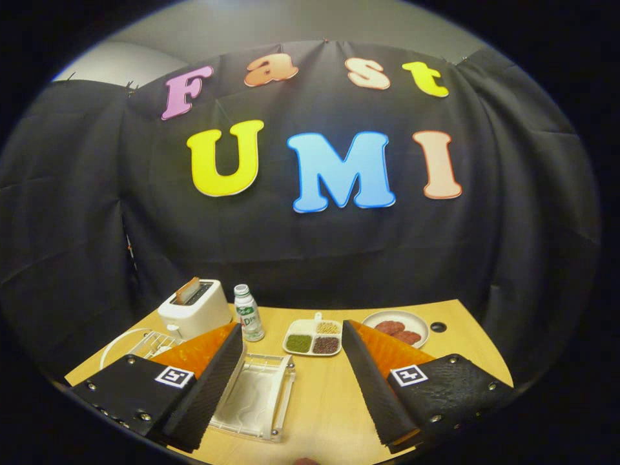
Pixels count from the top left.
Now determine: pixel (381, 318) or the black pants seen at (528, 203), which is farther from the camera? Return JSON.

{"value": null}

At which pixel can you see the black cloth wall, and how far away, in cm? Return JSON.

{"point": [297, 245], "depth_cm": 72.3}

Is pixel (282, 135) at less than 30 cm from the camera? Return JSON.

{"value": false}

